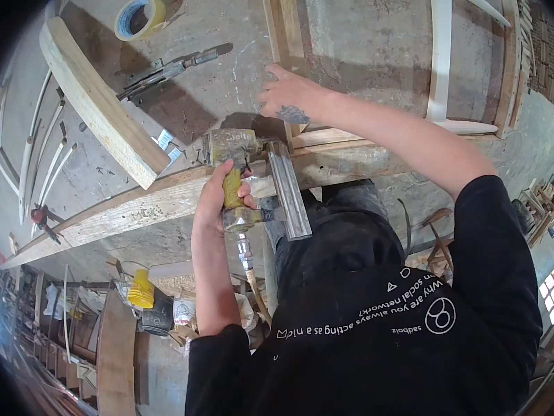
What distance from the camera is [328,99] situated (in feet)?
0.863

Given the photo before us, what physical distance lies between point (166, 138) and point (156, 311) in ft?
8.460

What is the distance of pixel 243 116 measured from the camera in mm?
405

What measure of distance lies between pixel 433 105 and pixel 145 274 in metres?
2.712

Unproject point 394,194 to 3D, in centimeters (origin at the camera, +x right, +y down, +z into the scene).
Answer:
(100.3, -12.2, 162.0)

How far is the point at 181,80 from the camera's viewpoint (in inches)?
12.96

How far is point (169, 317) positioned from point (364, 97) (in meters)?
2.897

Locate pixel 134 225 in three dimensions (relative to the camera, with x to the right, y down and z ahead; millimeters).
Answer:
(-407, 43, 502)

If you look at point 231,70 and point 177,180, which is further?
point 177,180

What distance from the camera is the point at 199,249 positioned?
0.322 meters

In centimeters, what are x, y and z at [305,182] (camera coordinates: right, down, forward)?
(6.3, -5.8, 46.8)

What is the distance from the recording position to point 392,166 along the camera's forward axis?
46.3 centimetres

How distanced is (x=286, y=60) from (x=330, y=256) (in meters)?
0.362

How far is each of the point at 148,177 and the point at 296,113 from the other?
0.903ft

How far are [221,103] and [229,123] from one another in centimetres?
4.7

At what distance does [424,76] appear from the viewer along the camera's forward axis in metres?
0.338

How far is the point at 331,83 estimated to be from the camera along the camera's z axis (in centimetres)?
36.7

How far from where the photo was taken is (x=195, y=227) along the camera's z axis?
1.057ft

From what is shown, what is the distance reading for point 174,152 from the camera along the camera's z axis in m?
0.432

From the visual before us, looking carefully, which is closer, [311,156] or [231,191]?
[231,191]

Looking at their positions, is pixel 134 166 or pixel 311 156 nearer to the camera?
pixel 134 166
